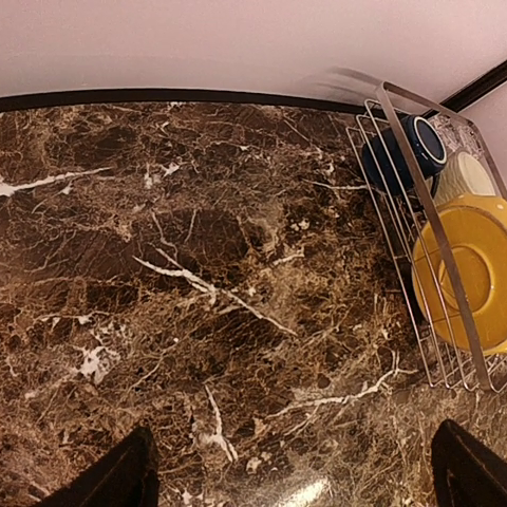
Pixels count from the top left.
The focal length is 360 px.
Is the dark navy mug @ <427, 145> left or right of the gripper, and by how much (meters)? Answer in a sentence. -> I need to move sideways to line up with the dark navy mug @ <427, 145>, and the move is 0.169 m right.
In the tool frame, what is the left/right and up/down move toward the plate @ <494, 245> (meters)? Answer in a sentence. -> To center the plate @ <494, 245> on the tool axis, the gripper moves 0.207 m right and 0.038 m down.
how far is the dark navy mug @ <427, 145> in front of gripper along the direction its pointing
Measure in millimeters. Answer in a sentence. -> In the gripper's forward direction, the gap from the tips to the dark navy mug @ <427, 145> measures 373 mm.
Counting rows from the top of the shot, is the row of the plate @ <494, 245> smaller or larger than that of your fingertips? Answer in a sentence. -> The row number is smaller for the plate @ <494, 245>.
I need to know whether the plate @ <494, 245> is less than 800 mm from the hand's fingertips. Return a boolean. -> true
